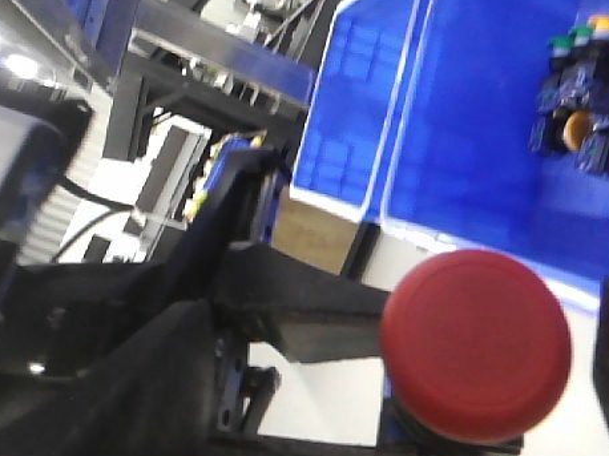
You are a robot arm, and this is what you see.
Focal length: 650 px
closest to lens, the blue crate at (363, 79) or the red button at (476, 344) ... The red button.
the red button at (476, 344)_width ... 4 cm.
